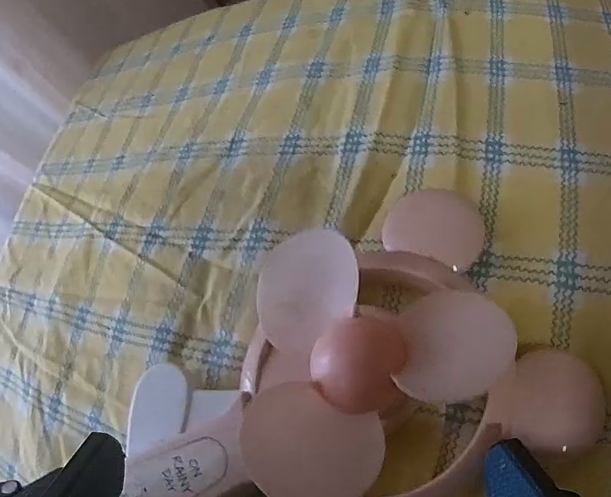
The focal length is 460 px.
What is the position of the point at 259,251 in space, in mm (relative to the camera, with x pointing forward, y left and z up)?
(178, 17, -1)

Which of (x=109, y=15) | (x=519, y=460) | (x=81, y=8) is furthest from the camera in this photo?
(x=109, y=15)

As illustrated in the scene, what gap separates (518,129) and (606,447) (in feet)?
0.39

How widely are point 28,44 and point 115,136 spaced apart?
0.14m

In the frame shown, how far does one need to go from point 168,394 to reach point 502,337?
0.11 meters

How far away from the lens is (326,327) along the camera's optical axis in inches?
4.54

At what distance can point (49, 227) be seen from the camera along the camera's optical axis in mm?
257

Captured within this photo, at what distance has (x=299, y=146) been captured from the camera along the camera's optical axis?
0.20 meters

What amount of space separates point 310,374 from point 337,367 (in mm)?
17

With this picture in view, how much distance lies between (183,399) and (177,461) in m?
0.02

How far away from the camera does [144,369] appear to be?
6.91 inches

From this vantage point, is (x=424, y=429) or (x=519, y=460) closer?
(x=519, y=460)

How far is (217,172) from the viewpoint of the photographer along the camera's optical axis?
0.686ft

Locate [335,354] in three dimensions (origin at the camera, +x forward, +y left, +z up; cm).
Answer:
(10.8, -0.7, -2.5)

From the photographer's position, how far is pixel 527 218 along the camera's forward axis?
14.6 centimetres

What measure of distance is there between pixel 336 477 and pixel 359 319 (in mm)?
39

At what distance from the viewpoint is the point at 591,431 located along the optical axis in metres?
0.10

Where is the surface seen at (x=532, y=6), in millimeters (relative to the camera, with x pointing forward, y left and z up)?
(189, -111, 124)

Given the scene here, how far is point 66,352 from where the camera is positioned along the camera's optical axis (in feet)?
0.66

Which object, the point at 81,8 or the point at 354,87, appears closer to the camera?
the point at 354,87

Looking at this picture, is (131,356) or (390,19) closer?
(131,356)

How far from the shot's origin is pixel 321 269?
12.2 cm

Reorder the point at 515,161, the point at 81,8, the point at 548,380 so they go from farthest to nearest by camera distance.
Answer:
1. the point at 81,8
2. the point at 515,161
3. the point at 548,380
